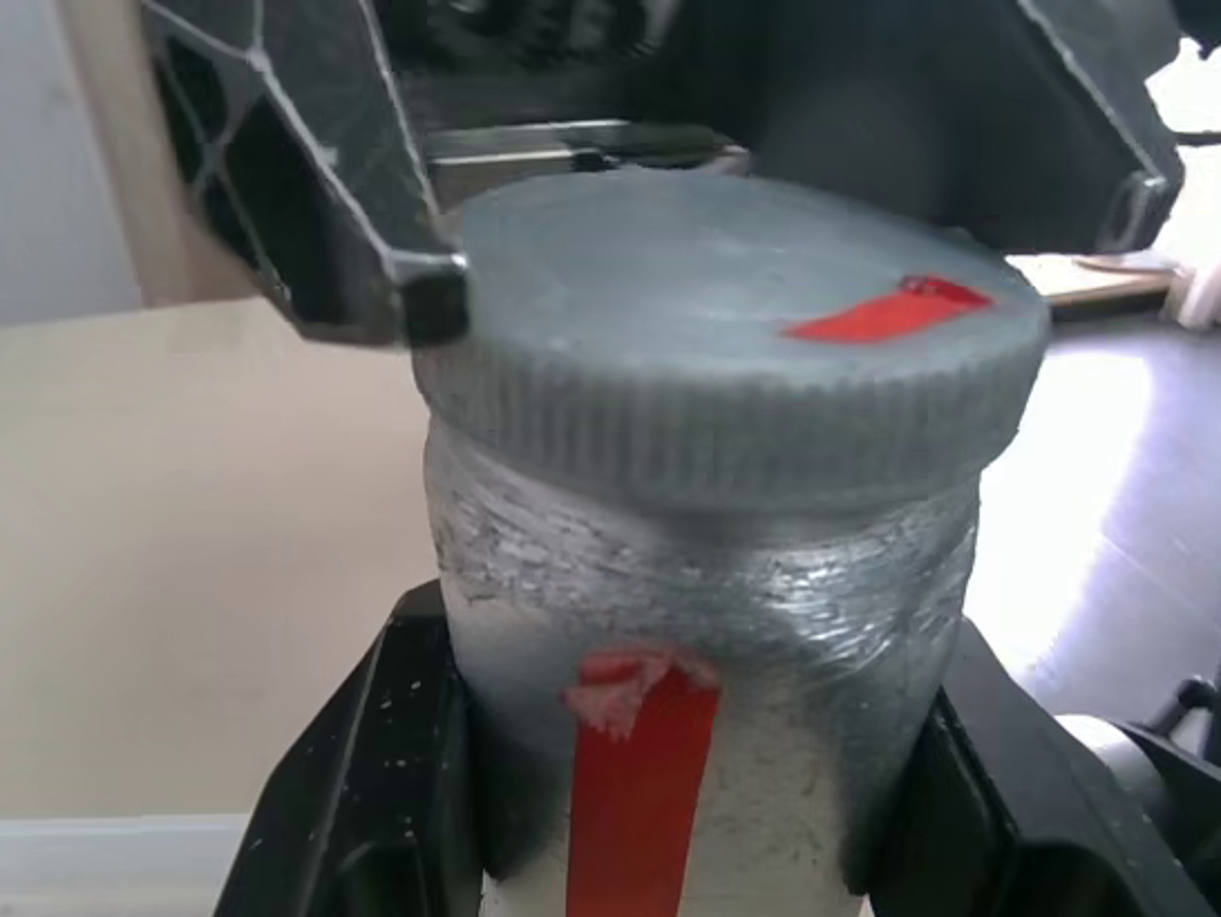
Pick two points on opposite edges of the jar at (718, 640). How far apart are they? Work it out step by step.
Real size ≈ 3.9 cm
Endpoints: (439, 554), (931, 706)
Apparent size = √((931 - 439)² + (706 - 554)²) = 515 px
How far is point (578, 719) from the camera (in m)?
0.062
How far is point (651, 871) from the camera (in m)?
0.068
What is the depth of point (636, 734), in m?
0.060
